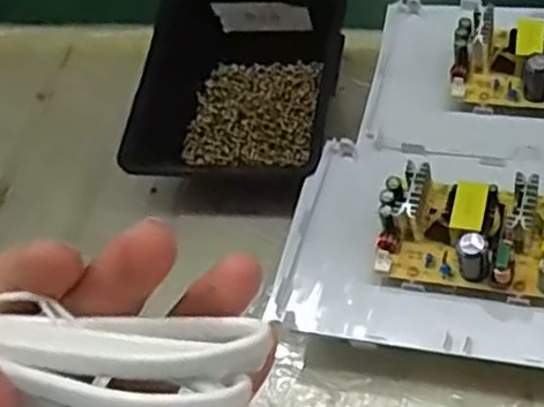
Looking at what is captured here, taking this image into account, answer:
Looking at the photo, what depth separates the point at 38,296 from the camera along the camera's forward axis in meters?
0.207

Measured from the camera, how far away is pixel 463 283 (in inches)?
13.88

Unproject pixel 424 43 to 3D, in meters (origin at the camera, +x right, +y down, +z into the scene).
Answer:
(0.099, -0.103, 0.458)

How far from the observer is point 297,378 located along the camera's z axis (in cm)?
40.3

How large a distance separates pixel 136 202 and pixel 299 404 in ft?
0.610

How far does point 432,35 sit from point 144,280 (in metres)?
0.321

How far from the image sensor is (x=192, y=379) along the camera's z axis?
18.5cm

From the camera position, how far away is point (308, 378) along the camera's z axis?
401mm

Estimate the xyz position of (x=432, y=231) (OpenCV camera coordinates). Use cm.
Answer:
(8.5, 1.5, 37.1)

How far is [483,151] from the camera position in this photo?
1.329 ft

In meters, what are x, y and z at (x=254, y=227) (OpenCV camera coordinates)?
(-0.006, 0.016, 0.482)

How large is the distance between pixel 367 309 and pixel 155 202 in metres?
0.192

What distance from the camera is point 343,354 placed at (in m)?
0.403

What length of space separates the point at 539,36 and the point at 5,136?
0.383m

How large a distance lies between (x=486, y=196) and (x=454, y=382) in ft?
0.343

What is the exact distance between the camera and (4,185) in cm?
55.6

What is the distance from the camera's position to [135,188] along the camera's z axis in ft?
1.669

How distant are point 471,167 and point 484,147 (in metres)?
0.019
